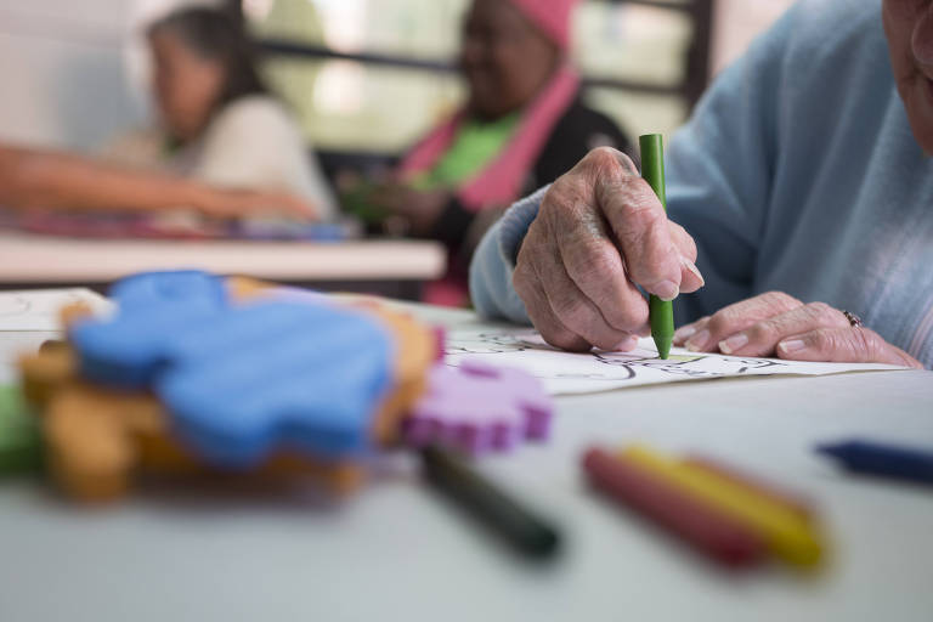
1. Give your best guess for how wide the red crayon seen at (676, 509) is. In millimeters, please.
11 mm
2. Depth estimate for the blue foam puzzle piece seen at (244, 368), please.
a: 41 mm
b: 171 mm
c: 83 mm
d: 350 mm
d: 350 mm
3. distance camera the purple foam piece seen at (480, 410)
a: 412 mm
b: 203 mm
a: 412 mm
4. I'm curious how long the blue foam puzzle piece seen at (244, 368) is.
a: 96 mm
b: 66 mm
a: 96 mm
